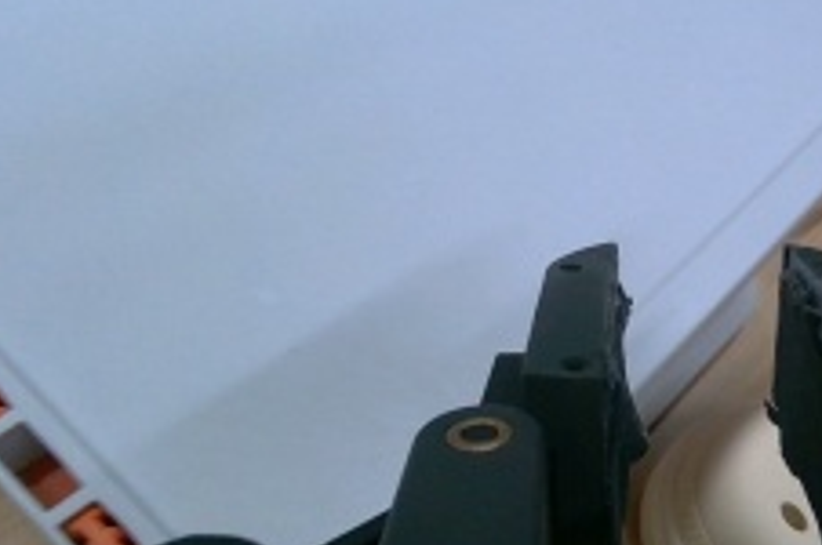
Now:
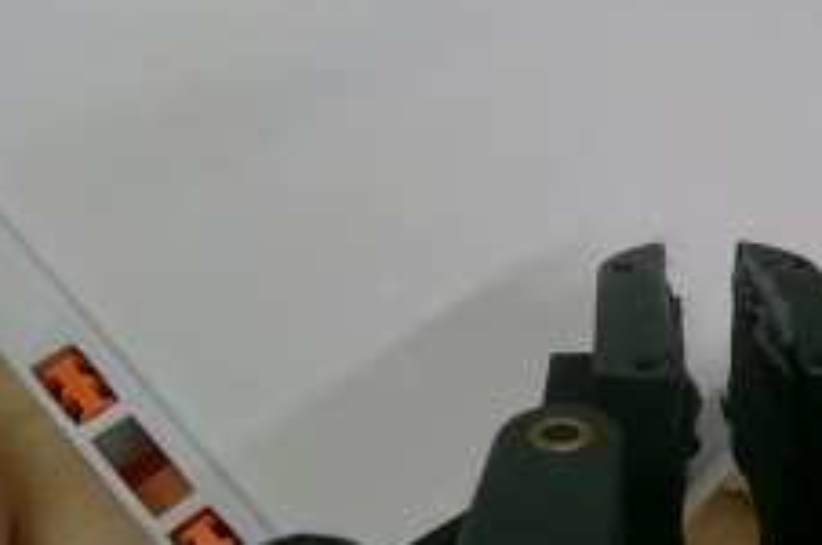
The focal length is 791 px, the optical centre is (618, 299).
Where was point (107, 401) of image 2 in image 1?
[0, 409]
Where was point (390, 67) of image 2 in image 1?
[278, 92]
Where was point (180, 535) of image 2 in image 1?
[69, 526]
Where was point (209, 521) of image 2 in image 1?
[96, 513]
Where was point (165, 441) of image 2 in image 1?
[56, 443]
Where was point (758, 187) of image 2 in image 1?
[622, 198]
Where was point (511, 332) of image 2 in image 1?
[385, 337]
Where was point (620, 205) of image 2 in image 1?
[491, 218]
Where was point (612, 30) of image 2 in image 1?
[492, 54]
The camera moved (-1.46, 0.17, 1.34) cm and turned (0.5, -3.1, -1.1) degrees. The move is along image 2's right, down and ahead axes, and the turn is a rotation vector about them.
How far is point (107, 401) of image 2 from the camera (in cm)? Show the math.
Match in image 1: (0, 409)
Lens distortion: small
Without the rotation = (0, 409) rotated by (-0.5, 3.1, 1.1) degrees = (64, 401)
Parallax in x = 64 - 107 = -43 px
Pixels from centre = 64 - 618 = -554 px
Depth = (focal length · move right - pixels from centre · move ahead) / parallax = (791 · (-1.46) - (-554) · 1.34) / (-43) = (-1154.86 - (-742.36)) / (-43) = -412.5 / (-43) = 9.6 cm
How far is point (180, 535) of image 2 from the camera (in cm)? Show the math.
Match in image 1: (69, 526)
Lens distortion: small
Without the rotation = (69, 526) rotated by (-0.5, 3.1, 1.1) degrees = (125, 516)
Parallax in x = 125 - 180 = -55 px
Pixels from centre = 125 - 618 = -493 px
Depth = (focal length · move right - pixels from centre · move ahead) / parallax = (791 · (-1.46) - (-493) · 1.34) / (-55) = (-1154.86 - (-660.62)) / (-55) = -494.24 / (-55) = 9.0 cm
